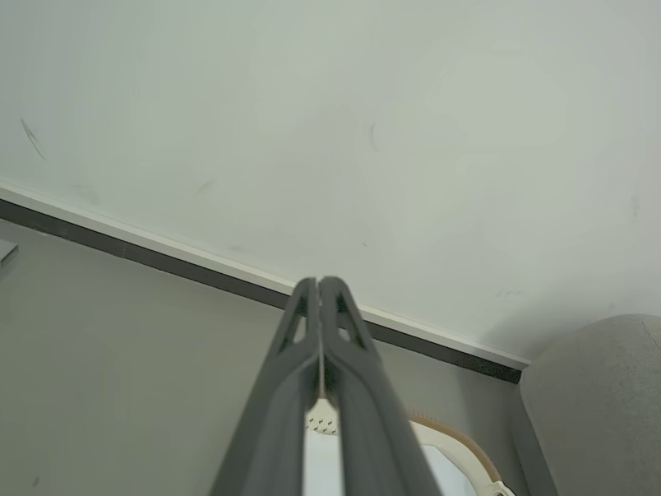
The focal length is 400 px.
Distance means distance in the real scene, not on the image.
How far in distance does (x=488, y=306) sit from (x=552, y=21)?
46.8 cm

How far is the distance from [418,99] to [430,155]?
0.271 feet

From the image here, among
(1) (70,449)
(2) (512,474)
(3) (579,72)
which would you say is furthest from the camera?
(2) (512,474)

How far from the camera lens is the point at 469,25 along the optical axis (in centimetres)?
49.2

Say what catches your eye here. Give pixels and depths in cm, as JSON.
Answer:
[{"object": "basket", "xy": [469, 466], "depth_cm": 50.7}]

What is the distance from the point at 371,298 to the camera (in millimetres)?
752

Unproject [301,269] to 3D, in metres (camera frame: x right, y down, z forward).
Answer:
(-0.051, 0.039, 0.709)

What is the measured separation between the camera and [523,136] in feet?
1.871

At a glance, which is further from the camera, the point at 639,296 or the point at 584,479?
the point at 639,296

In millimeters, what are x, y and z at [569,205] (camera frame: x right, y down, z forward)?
(369, -66, 632)

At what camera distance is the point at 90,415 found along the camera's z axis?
481mm

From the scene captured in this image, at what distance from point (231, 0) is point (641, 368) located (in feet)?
2.317

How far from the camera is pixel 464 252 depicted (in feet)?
2.252

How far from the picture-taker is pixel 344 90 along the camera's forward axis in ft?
1.762

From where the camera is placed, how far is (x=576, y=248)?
67.9 cm

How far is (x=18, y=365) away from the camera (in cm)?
49.1

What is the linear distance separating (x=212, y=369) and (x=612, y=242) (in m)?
0.678
